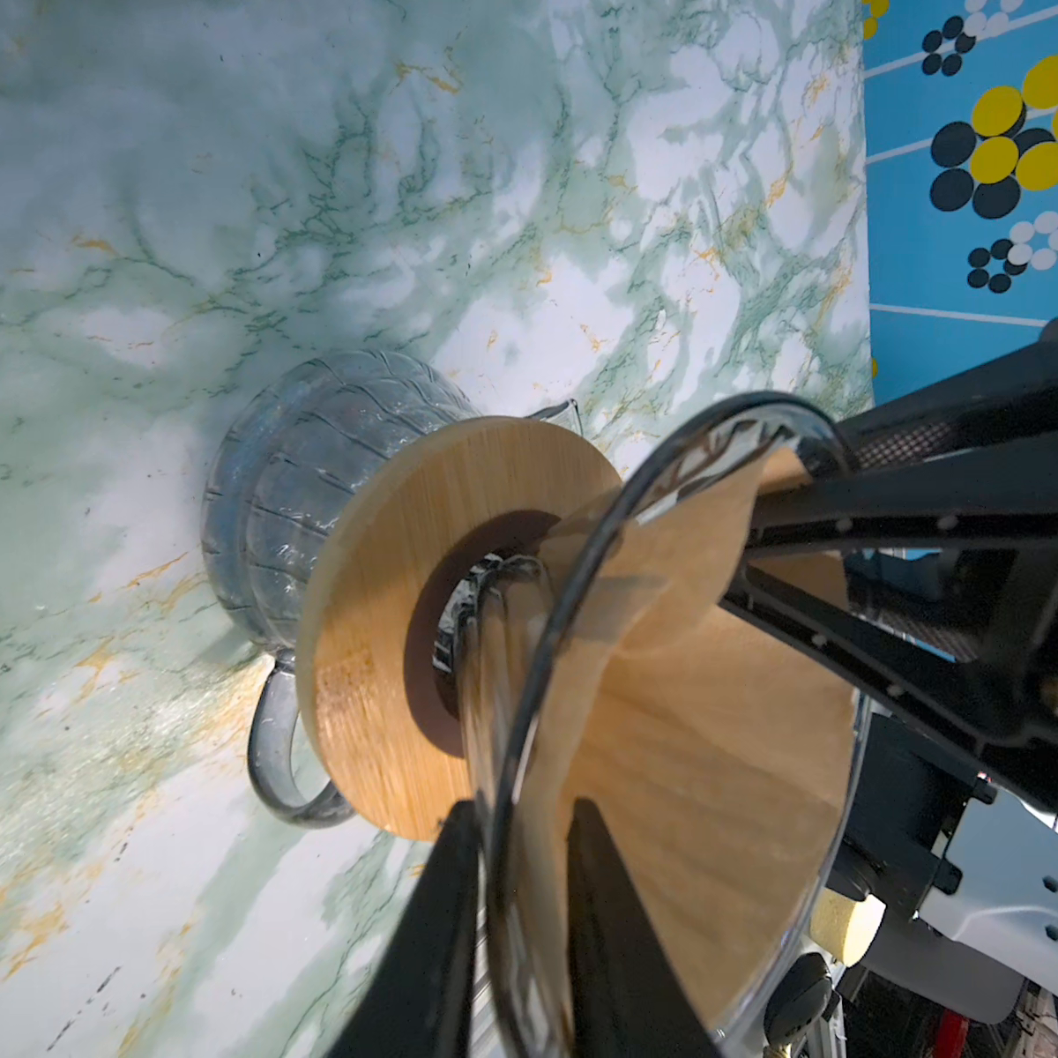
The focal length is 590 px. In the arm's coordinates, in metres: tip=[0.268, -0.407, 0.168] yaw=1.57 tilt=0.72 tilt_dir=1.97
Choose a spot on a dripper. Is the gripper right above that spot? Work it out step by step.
Dripper: at (371, 587)
Going straight down, the gripper lands at: (384, 707)
Offset right in the picture: about -0.001 m
Offset up in the picture: about 0.026 m
Picture right, in the arm's axes = (cos(yaw), sin(yaw)) = (cos(1.57), sin(1.57)) = (0.001, 1.000)
Picture up, in the arm's axes = (-sin(yaw), cos(yaw)) = (-1.000, 0.001)
Move = offset right * picture right + offset up * picture up = -0.001 * (0.001, 1.000) + 0.026 * (-1.000, 0.001) = (-0.026, -0.001) m
Goal = tip + move = (0.268, -0.407) + (-0.026, -0.001) = (0.242, -0.408) m
Length of the move = sqrt((-0.026)^2 + (-0.001)^2) = 0.026 m
Lined up (within 0.02 m)? 0.026 >= 0.02, so no
